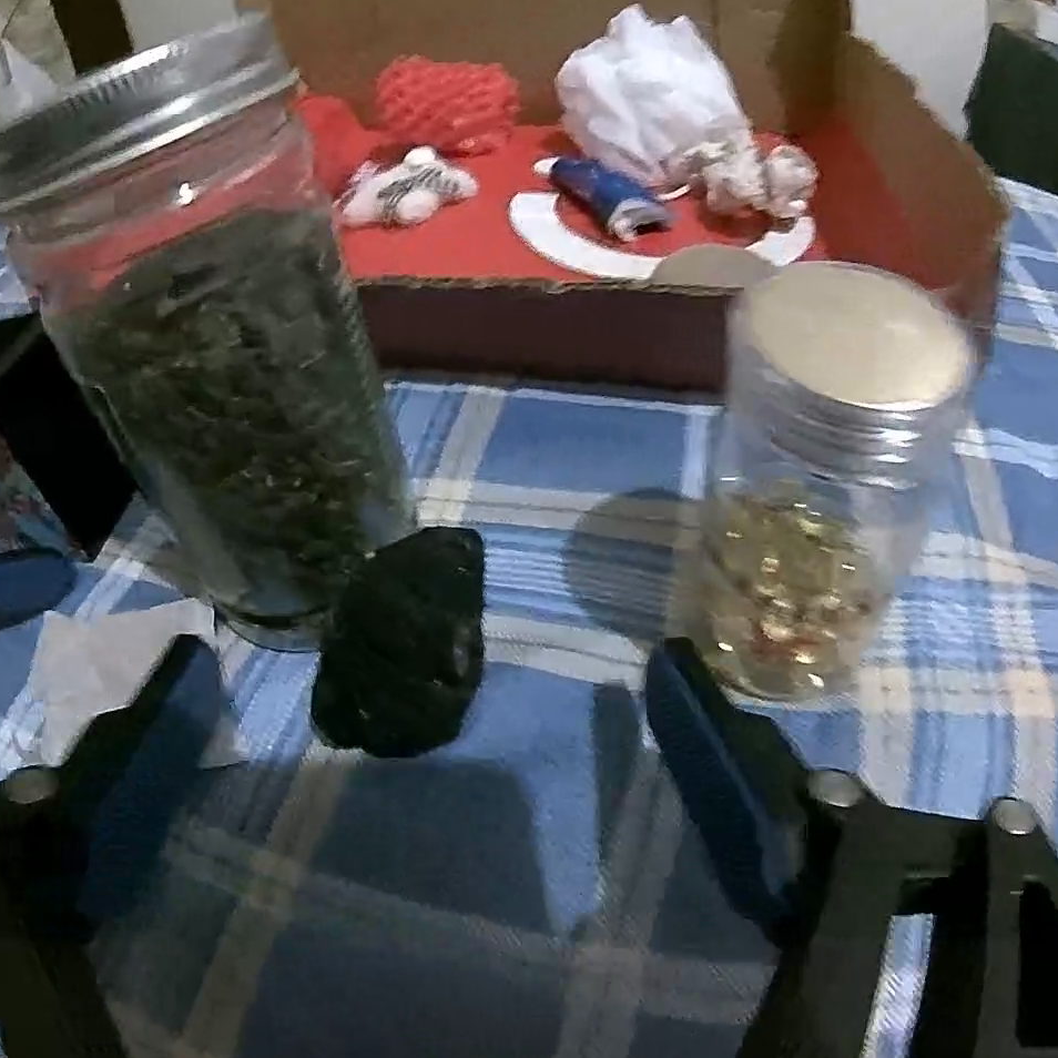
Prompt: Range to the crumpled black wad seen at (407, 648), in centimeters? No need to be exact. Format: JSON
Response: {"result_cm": 11}

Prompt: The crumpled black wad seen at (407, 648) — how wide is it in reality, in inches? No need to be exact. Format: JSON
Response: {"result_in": 1}

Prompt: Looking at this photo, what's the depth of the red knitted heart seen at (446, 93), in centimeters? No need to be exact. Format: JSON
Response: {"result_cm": 33}

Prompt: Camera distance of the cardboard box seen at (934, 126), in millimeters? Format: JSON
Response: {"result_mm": 156}

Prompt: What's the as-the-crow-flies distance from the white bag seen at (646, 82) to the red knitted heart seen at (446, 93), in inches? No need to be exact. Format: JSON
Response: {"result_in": 4}

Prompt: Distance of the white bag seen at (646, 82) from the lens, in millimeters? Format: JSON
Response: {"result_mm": 275}

